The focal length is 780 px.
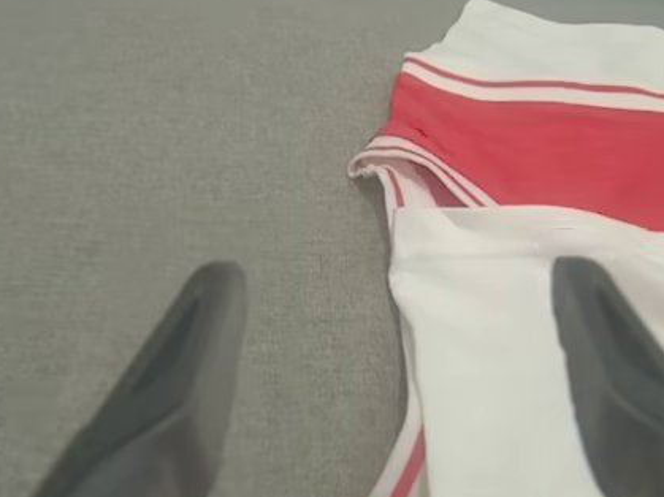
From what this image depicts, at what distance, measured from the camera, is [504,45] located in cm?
36.3

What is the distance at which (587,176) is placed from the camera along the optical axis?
0.28 m

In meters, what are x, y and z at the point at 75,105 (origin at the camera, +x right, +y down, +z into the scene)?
(-0.096, -0.054, 0.302)

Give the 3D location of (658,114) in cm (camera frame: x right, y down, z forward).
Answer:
(14.0, -5.8, 32.0)

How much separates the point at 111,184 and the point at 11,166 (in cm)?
3.4

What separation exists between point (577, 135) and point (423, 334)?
134 mm

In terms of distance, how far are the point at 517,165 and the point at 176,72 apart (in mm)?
145

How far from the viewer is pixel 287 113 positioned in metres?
0.31

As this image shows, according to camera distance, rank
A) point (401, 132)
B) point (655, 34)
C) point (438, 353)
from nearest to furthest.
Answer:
point (438, 353)
point (401, 132)
point (655, 34)

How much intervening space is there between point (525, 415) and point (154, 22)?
0.25 metres

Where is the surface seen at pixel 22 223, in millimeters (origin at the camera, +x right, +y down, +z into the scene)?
(-96, -8, 252)

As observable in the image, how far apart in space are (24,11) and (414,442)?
0.27m

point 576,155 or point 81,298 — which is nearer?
point 81,298

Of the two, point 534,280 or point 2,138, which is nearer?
point 534,280

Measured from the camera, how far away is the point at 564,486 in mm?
184

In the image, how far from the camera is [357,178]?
0.924ft

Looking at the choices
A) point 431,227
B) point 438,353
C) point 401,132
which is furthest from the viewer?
point 401,132

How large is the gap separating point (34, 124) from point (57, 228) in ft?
0.19

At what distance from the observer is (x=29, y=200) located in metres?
0.26

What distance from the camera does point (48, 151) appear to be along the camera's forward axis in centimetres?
28.0

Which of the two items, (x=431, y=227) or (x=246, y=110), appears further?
(x=246, y=110)

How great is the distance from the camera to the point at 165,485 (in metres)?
0.08

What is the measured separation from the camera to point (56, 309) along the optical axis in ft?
0.75
